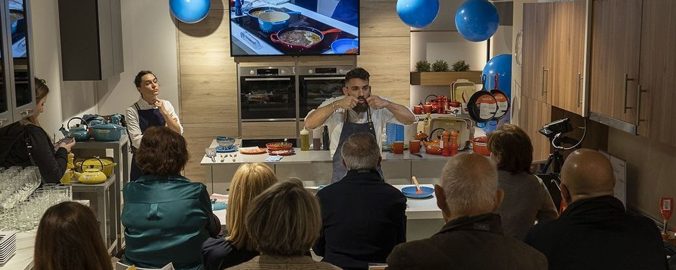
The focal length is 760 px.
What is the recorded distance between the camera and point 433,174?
241 inches

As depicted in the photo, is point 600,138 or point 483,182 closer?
point 483,182

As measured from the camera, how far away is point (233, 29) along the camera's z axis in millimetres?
8155

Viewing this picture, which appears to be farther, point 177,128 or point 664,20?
point 177,128

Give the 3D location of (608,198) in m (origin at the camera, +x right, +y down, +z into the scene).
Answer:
(0.93, 0.22, 2.59)

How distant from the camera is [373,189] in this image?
3240 mm

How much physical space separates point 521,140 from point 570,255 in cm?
102

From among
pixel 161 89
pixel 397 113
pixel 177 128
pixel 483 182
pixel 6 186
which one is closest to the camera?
pixel 483 182

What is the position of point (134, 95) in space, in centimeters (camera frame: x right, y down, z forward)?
(-224, -44, 838)

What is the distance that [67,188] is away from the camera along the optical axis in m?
4.17

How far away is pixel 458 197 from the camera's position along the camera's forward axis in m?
2.32

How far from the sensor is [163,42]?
8356mm

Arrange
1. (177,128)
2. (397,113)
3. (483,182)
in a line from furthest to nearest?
(177,128)
(397,113)
(483,182)

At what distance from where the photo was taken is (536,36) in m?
5.09

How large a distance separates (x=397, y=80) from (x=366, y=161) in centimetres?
527

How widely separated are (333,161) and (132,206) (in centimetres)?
213

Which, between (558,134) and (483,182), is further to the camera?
(558,134)

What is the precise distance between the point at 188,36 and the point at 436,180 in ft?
11.7

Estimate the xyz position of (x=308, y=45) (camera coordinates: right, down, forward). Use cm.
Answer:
(-33, -97, 827)

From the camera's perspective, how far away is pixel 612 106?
384 centimetres

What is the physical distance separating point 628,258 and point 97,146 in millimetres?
4555

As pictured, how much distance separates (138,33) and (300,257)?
6.59m

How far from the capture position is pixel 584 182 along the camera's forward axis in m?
2.65
